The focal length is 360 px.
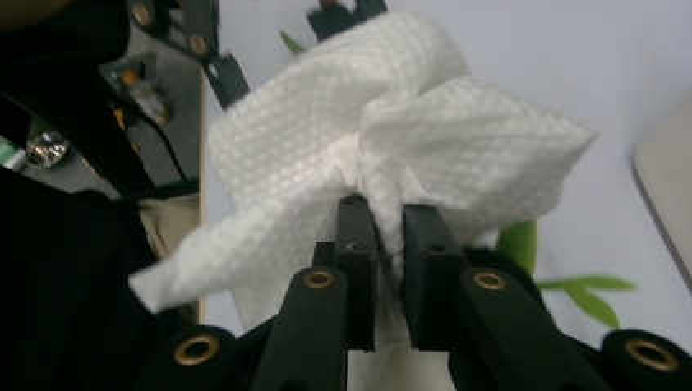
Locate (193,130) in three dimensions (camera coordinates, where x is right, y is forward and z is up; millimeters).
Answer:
(-514, 1199, 218)

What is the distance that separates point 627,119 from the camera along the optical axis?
0.948 ft

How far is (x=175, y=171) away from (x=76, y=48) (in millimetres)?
841

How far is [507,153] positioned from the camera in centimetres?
9.1

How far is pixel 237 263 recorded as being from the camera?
97mm

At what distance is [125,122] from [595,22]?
52.73 inches

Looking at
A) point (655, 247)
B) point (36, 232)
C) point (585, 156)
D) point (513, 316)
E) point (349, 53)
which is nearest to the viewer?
point (513, 316)

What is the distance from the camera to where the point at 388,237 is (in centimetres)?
9.5

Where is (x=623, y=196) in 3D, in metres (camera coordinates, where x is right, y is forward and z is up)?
(0.205, 0.261, -0.001)

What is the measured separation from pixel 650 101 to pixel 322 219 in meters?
0.332

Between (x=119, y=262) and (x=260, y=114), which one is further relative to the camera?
(x=119, y=262)

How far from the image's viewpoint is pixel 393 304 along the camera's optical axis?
0.310 ft

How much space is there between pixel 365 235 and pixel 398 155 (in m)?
0.028

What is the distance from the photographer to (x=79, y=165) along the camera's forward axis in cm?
118.7

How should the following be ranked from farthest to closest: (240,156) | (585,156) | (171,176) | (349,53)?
1. (171,176)
2. (585,156)
3. (240,156)
4. (349,53)

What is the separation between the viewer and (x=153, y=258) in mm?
365

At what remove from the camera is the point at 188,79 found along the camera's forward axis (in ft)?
4.291

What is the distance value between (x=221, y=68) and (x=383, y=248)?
0.111m

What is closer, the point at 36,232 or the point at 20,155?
the point at 36,232

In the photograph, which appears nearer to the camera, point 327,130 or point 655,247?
point 327,130

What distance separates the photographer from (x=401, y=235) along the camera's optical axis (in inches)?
3.74

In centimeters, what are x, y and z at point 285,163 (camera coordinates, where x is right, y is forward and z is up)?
(-2.0, 11.6, 1.0)

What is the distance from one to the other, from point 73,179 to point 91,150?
89.4 cm
